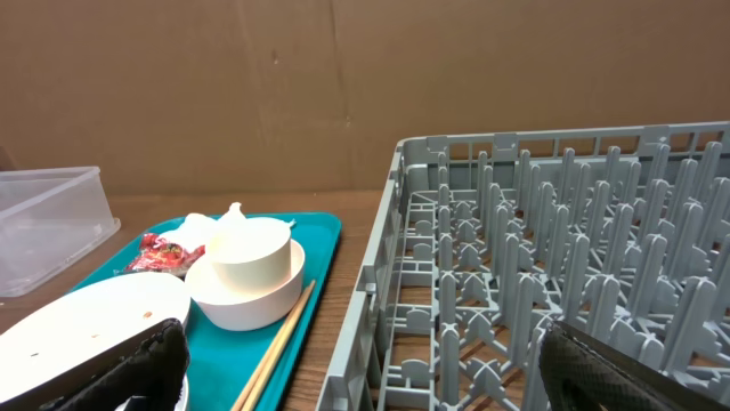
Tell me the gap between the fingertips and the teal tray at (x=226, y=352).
Approx. 0.287m.
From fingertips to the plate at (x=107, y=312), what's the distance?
Approx. 0.412m.
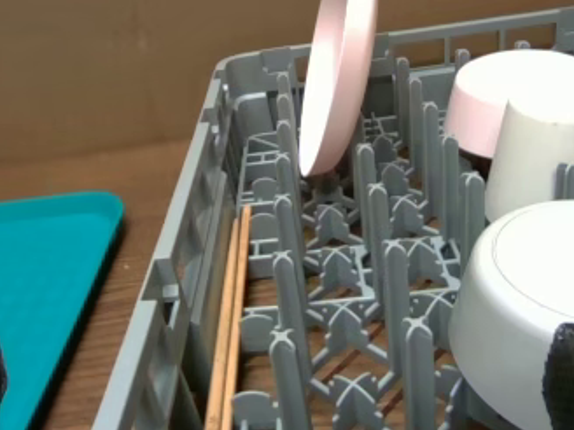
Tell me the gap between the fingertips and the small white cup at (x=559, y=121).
Approx. 0.266m.
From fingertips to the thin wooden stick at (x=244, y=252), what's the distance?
Approx. 0.302m.
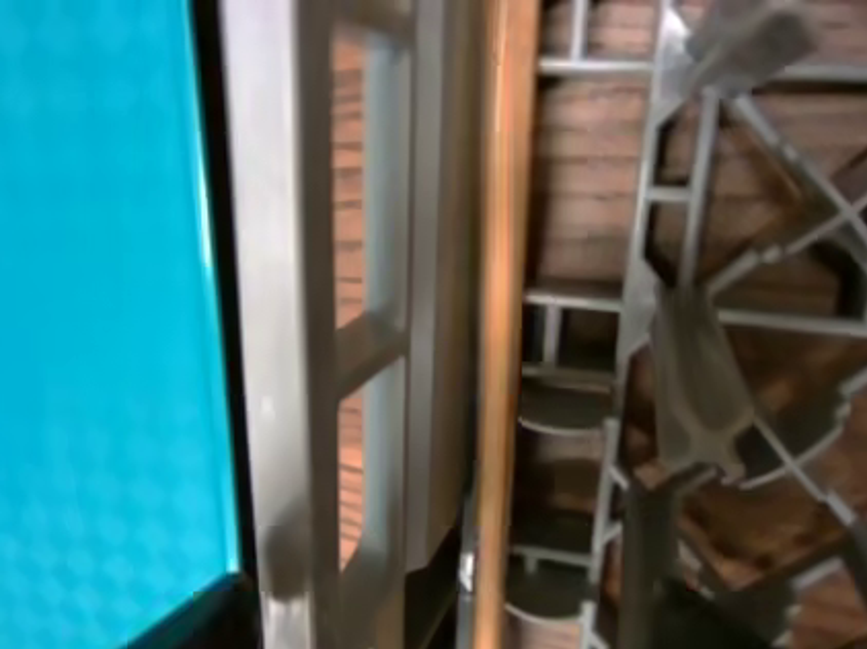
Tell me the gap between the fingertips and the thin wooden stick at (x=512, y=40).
Approx. 0.112m.
